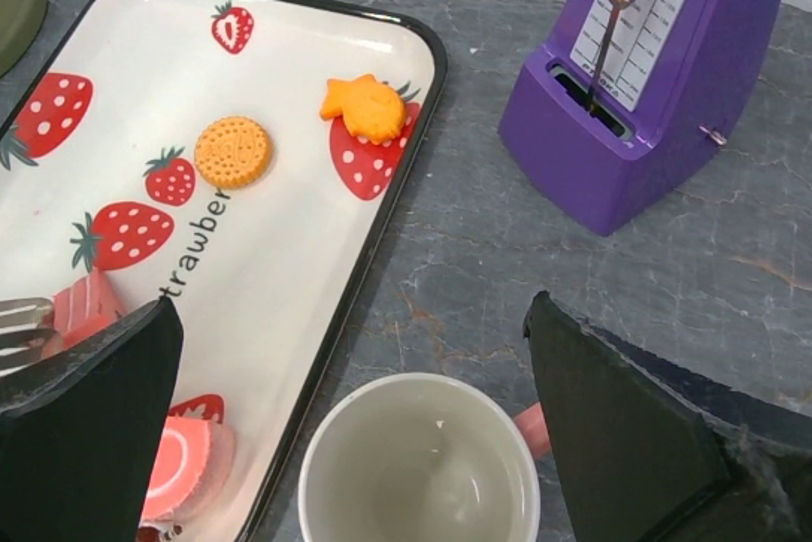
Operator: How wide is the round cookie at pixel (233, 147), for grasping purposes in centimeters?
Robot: 5.0
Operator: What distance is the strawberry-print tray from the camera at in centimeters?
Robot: 44.5
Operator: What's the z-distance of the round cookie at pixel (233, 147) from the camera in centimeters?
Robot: 39.6
